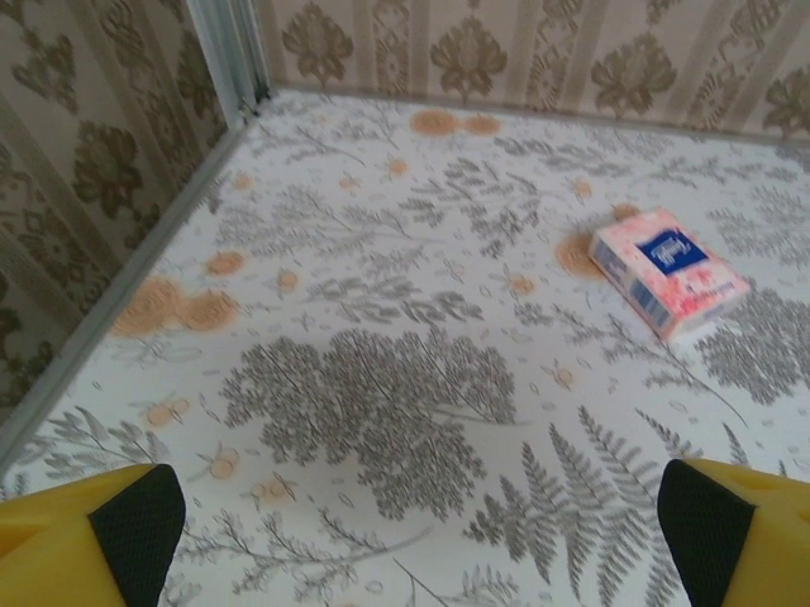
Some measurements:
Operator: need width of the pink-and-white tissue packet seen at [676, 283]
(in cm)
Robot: My estimate is 5.2 cm.
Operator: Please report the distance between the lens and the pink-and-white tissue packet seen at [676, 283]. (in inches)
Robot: Roughly 10.7 in.
